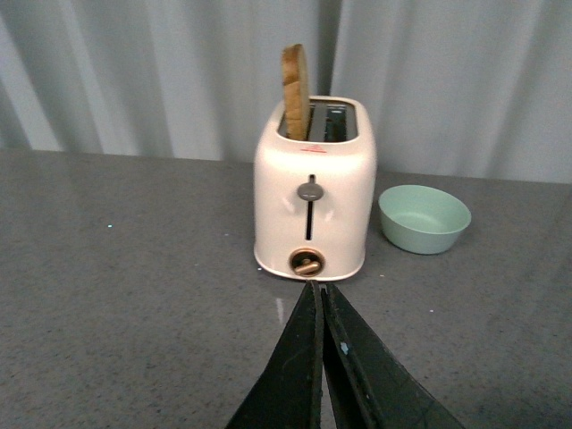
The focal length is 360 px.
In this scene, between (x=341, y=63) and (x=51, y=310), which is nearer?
(x=51, y=310)

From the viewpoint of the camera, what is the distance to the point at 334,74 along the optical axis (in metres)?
0.558

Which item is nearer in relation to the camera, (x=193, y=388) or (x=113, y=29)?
(x=193, y=388)

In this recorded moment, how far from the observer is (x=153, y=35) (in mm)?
574

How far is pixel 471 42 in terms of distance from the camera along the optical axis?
0.533 m

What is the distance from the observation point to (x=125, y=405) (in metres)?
0.297

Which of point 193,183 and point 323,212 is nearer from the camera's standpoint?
point 323,212

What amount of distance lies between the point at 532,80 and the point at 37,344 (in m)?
0.758

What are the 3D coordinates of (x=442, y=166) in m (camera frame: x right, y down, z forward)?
(0.296, -0.100, 0.668)

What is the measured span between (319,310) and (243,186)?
551 mm

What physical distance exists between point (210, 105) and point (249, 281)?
0.365 m

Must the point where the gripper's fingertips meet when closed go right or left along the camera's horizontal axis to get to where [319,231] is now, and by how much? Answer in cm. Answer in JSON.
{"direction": "right", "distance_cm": 2.6}

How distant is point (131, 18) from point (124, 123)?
0.186m

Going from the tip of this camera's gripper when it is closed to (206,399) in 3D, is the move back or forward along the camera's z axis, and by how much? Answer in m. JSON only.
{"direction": "forward", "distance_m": 0.200}

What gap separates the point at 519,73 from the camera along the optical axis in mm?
561

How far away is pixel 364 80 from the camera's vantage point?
1.910 feet

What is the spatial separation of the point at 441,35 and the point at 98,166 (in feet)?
2.095

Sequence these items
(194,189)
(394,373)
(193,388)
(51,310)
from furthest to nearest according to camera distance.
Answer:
1. (194,189)
2. (51,310)
3. (193,388)
4. (394,373)

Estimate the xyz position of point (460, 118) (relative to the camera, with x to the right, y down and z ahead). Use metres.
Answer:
(0.301, -0.174, 0.608)

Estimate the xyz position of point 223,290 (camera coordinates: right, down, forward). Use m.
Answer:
(-0.071, 0.082, 0.409)

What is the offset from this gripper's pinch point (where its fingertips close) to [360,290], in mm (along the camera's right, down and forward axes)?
(78, 60, 312)

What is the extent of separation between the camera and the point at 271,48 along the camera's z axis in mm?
552

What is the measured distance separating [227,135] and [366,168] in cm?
40.4

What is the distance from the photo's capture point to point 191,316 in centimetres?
37.7

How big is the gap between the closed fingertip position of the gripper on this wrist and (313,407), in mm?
45

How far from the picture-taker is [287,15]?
0.516 metres

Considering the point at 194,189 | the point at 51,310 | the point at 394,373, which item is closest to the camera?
the point at 394,373
